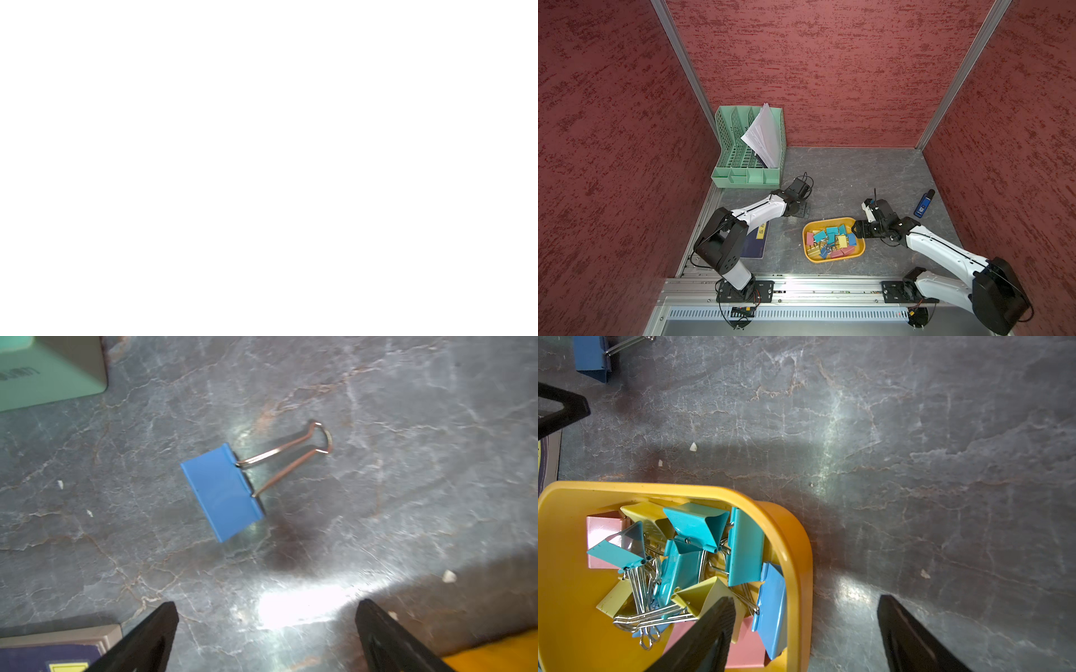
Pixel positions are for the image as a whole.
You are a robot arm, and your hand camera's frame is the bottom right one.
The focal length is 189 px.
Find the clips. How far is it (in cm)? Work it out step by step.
Position in the image: (695, 524)
Edges: (666, 516), (723, 533)
Apparent size = √((723 − 666)² + (533 − 516)²) = 59 px
Real size ≈ 5.0 cm
Depth = focal length × real size ÷ apparent size = 189 × 5.0 ÷ 59 = 16.0 cm
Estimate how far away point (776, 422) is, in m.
0.157
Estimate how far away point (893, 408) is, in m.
0.128
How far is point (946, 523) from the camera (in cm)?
12.0
